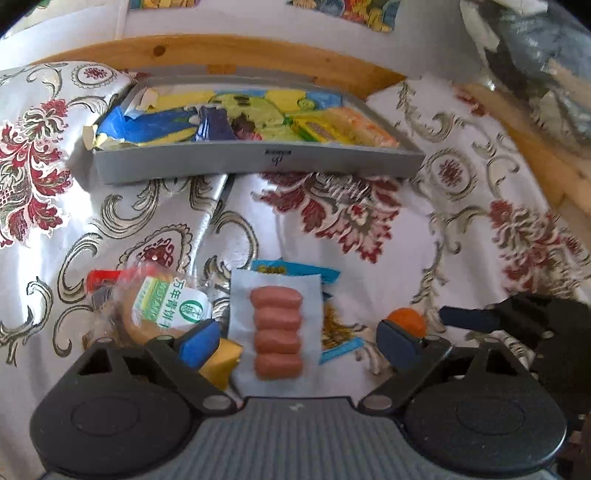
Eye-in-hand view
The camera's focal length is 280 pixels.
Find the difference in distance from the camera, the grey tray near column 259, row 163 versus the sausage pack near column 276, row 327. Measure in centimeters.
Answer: 5.8cm
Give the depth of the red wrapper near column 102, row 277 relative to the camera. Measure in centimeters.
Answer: 15.8cm
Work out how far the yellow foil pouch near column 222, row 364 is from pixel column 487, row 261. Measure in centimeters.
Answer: 26.5cm
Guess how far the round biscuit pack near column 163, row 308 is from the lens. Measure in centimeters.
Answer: 13.3cm
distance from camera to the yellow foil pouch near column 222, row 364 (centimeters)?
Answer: 15.0cm
